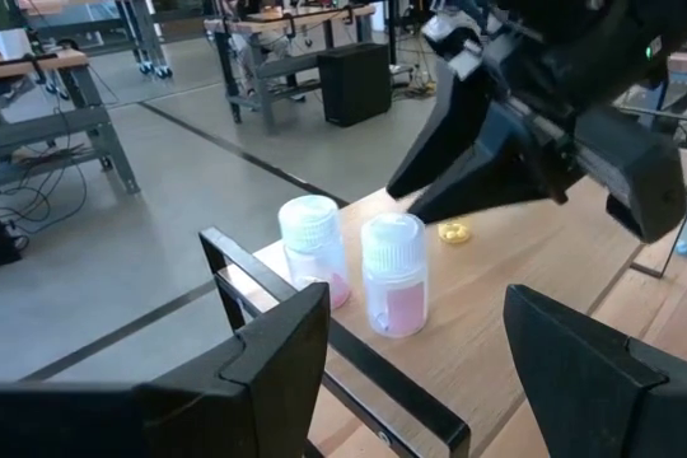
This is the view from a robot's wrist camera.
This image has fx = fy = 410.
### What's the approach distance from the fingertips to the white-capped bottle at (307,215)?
Estimated 10.8 centimetres.

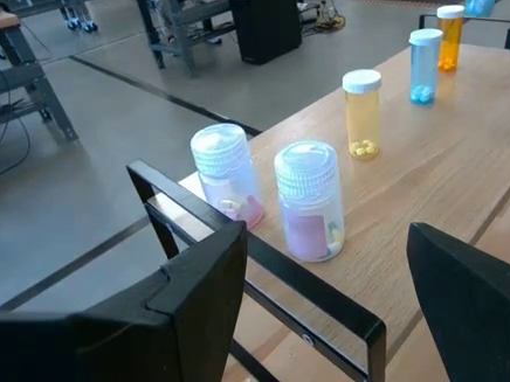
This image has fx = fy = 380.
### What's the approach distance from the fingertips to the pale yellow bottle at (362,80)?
Estimated 17.1 centimetres.

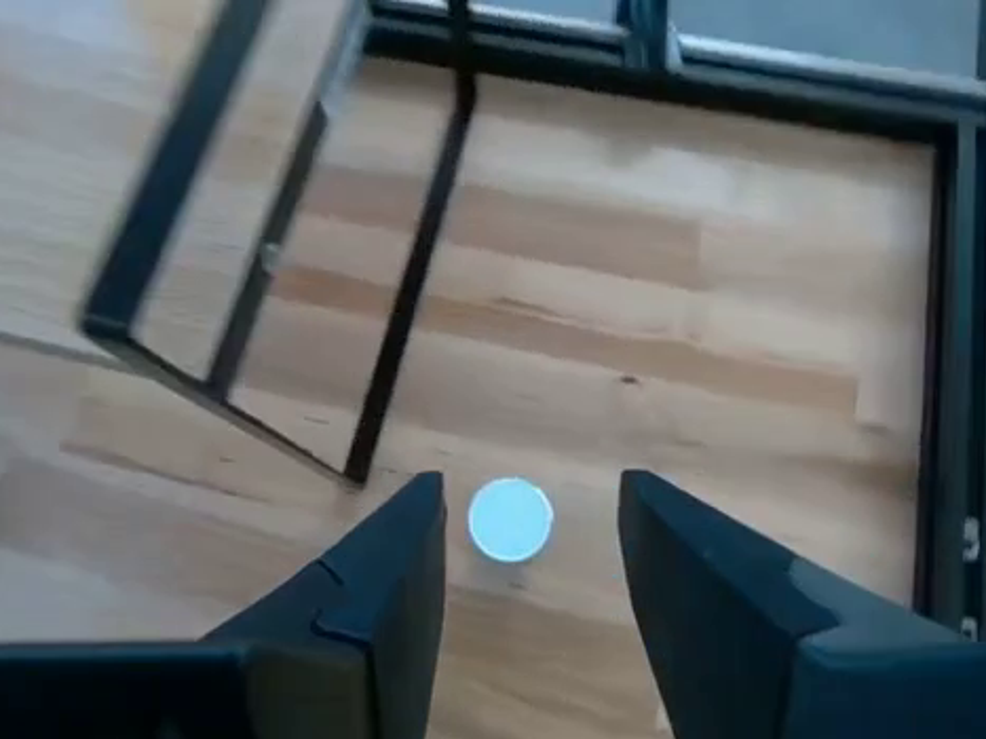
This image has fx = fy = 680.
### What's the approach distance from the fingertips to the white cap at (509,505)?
Estimated 9.4 centimetres.

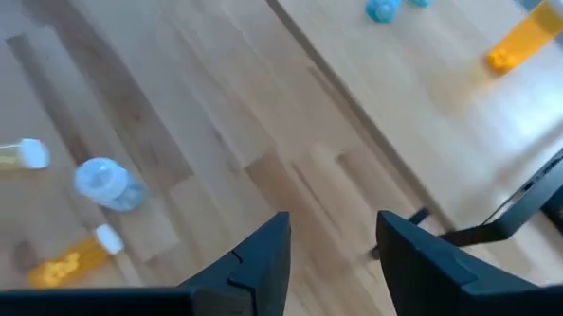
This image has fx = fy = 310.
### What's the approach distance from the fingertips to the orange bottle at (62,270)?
Estimated 11.3 centimetres.

